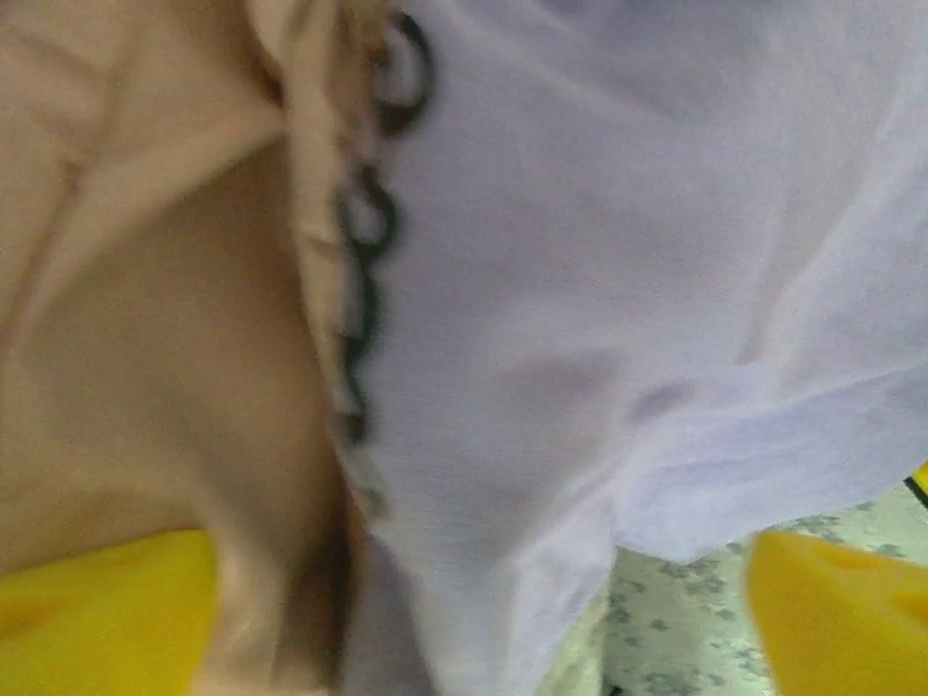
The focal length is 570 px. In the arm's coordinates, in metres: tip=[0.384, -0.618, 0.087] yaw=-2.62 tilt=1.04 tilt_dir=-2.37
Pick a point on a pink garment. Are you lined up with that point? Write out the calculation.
Pink garment: at (147, 361)
Where the gripper would land, going straight down: (426, 543)
Error right in the picture ≈ -0.030 m
Error up in the picture ≈ 0.036 m
Picture right, in the arm's axes = (cos(yaw), sin(yaw)) = (cos(-2.62), sin(-2.62)) = (-0.867, -0.498)
Picture up, in the arm's axes = (-sin(yaw), cos(yaw)) = (0.498, -0.867)
Move = error right * picture right + error up * picture up = -0.030 * (-0.867, -0.498) + 0.036 * (0.498, -0.867) = (0.044, -0.016) m
Target = tip + move = (0.384, -0.618) + (0.044, -0.016) = (0.428, -0.634) m
Length of the move = sqrt(0.044^2 + (-0.016)^2) = 0.047 m
Lined up (within 0.02 m)? 0.047 >= 0.02, so no
